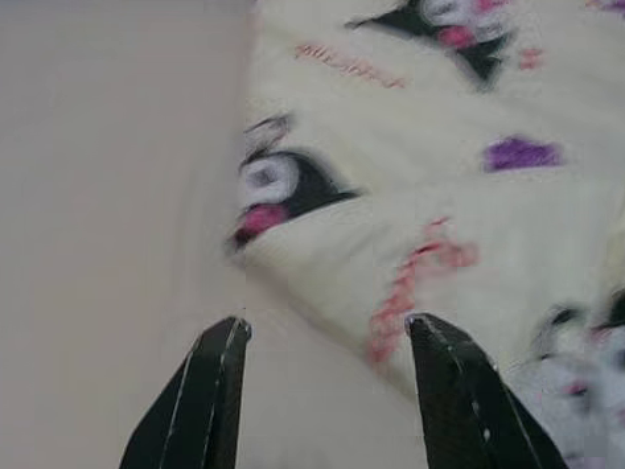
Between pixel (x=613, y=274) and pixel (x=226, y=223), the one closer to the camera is pixel (x=613, y=274).
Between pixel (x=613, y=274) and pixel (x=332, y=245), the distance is 208 mm.
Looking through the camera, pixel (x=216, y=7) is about 858 mm away.
